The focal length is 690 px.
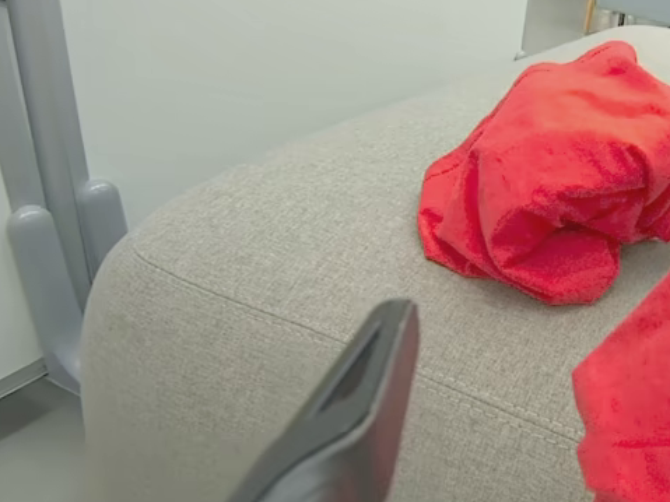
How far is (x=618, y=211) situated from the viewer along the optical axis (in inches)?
13.23

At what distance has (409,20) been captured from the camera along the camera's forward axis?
107.1 cm

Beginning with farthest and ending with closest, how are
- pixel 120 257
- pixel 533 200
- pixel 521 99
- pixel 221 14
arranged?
pixel 221 14 → pixel 120 257 → pixel 521 99 → pixel 533 200

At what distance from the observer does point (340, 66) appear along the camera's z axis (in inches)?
39.01

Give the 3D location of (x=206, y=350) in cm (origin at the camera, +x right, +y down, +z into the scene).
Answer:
(-6.9, 5.7, 41.9)

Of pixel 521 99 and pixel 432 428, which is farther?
pixel 521 99

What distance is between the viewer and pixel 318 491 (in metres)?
0.077

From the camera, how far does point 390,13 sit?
1035 mm

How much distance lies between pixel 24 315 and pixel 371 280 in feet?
1.526

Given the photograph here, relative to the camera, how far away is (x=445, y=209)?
40.3 cm

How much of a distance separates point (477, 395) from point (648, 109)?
6.72 inches

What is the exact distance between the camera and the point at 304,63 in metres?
0.934

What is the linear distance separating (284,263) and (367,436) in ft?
1.119

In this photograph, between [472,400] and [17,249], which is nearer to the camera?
[472,400]

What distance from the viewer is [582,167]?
0.320 metres

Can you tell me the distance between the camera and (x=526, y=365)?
335 millimetres

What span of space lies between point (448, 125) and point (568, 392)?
31.0cm

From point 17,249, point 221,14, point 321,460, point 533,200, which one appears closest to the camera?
point 321,460

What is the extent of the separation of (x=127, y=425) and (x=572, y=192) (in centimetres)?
31.6

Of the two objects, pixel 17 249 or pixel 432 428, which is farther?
pixel 17 249

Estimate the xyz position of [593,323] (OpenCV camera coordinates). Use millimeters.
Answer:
(134, 38, 343)

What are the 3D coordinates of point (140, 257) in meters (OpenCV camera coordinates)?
(-0.115, 0.005, 0.472)

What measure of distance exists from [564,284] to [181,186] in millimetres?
588
